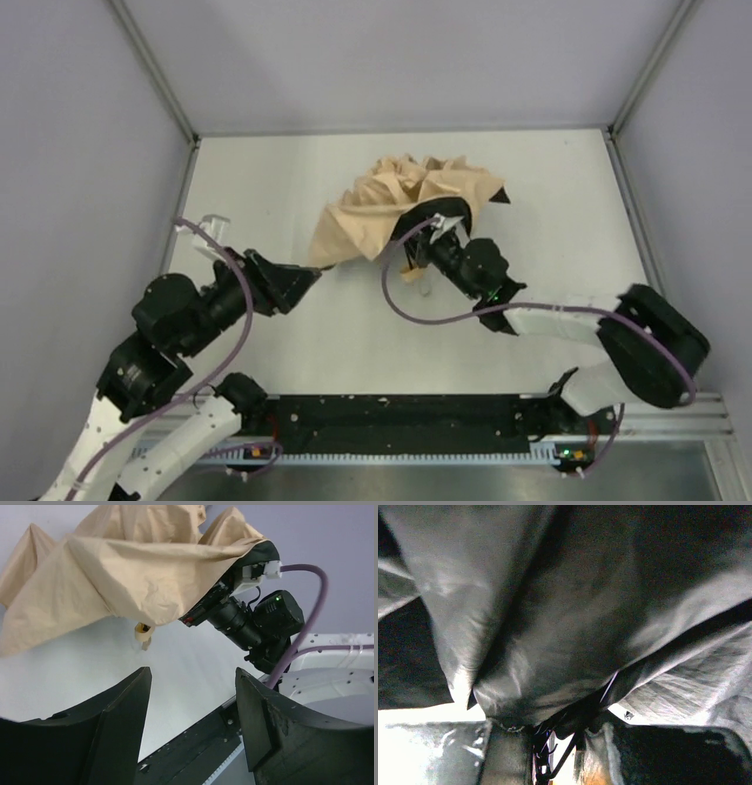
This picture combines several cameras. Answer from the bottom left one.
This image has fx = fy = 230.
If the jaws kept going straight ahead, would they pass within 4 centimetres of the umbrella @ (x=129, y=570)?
no

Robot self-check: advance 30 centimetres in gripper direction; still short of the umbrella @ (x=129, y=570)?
no

